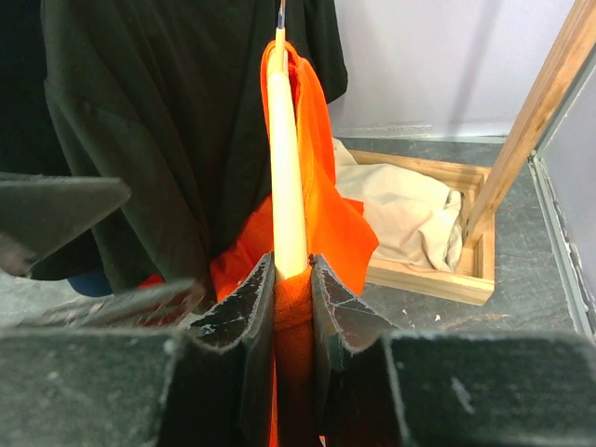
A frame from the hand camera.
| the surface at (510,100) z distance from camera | 682 mm |
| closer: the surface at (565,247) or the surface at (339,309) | The surface at (339,309) |
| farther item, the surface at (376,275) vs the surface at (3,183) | The surface at (376,275) |
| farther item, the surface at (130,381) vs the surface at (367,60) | The surface at (367,60) |
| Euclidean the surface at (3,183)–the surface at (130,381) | 183 mm |
